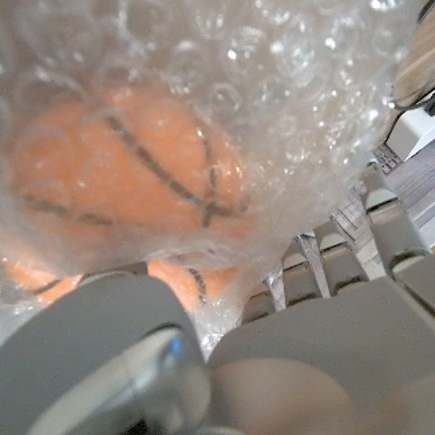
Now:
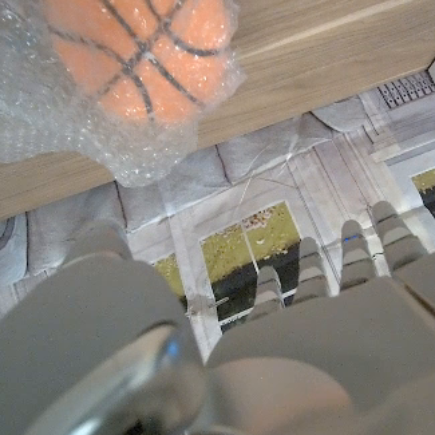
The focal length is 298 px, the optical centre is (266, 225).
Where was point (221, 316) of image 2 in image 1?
out of view
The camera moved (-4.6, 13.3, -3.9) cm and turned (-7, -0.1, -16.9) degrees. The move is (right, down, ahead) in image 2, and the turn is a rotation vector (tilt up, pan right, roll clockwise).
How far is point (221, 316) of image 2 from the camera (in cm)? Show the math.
Same point in image 1: out of view, so can't triangulate
Depth by eye ≈ 43.3 cm
